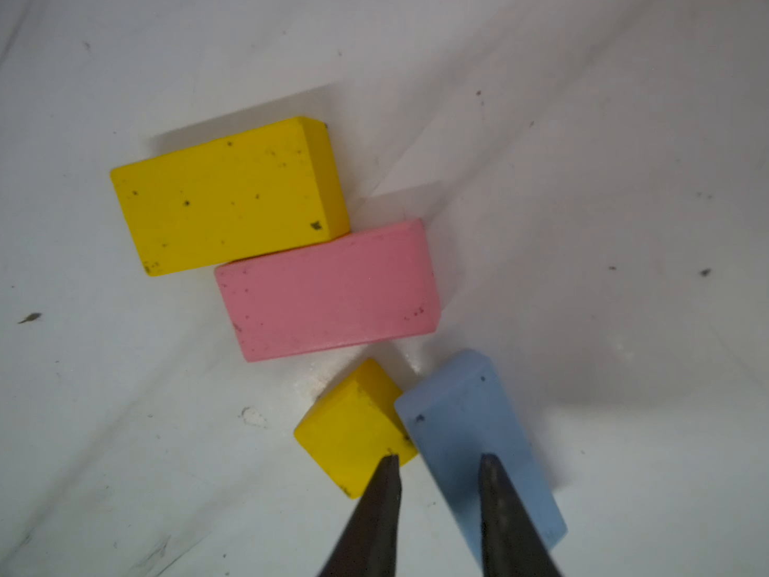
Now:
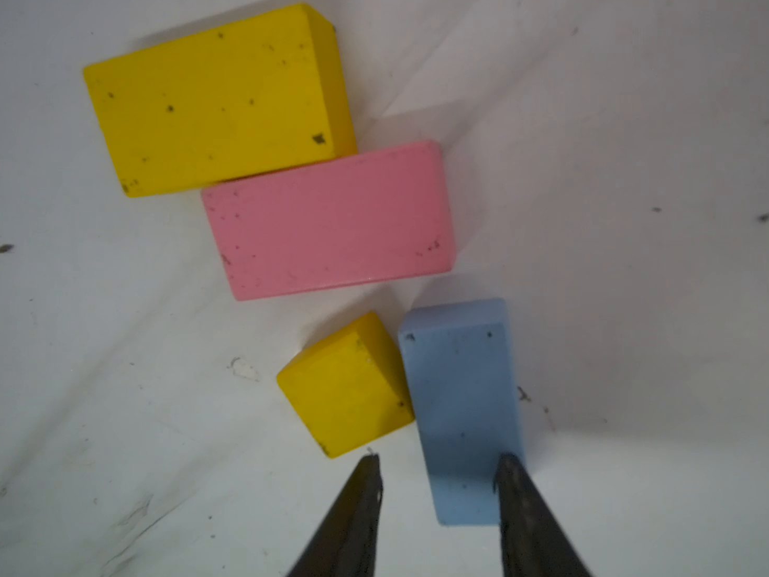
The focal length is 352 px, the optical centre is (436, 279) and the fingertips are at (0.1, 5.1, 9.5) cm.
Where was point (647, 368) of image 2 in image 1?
[616, 403]
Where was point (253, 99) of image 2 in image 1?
[258, 194]
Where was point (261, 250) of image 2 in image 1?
[267, 319]
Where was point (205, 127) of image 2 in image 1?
[217, 217]
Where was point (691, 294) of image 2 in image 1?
[647, 338]
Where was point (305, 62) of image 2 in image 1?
[302, 164]
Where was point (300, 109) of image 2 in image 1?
[299, 201]
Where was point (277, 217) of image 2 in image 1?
[281, 290]
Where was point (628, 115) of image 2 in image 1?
[582, 190]
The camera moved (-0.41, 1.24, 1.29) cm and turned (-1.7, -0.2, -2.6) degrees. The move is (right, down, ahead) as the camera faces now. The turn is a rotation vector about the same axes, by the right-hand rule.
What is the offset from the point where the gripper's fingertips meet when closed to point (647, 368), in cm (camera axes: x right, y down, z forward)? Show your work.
Match in image 1: (616, 403)
Lens distortion: small
Without the rotation = (616, 403) rotated by (1.7, 0.2, 2.6) degrees = (610, 400)
Disparity in x = 610 - 647 = -37 px
Pixels from centre = 610 - 436 = 174 px
Depth = (focal length * move right - pixels from centre * move ahead) / disparity = (352 * (-0.41) - 174 * 1.29) / (-37) = (-144.32 - 224.46) / (-37) = -368.78 / (-37) = 10.0 cm
Right of the camera ~ 6.0 cm
Down from the camera ~ 2.3 cm
From the fingertips = (right, down, depth) - fingertips = (6.0, 2.3, 10.0) - (0.1, 5.1, 9.5) = (5.9, -2.8, 0.5) cm
Between the fingers? no
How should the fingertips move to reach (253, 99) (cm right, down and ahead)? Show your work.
Match in image 1: (258, 194)
Lens distortion: small
Without the rotation = (258, 194) rotated by (1.7, 0.2, 2.6) degrees = (262, 175)
Disparity in y = 175 - 99 = 76 px
Pixels from centre = 175 - 279 = -104 px
Depth = (focal length * move down - pixels from centre * move ahead) / disparity = (352 * 1.24 - (-104) * 1.29) / 76 = (436.48 - (-134.16)) / 76 = 570.64 / 76 = 7.5 cm
Right of the camera ~ -3.9 cm
Down from the camera ~ -3.6 cm
From the fingertips = (right, down, depth) - fingertips = (-3.9, -3.6, 7.5) - (0.1, 5.1, 9.5) = (-4.0, -8.7, -2.0) cm
Between the fingers? no
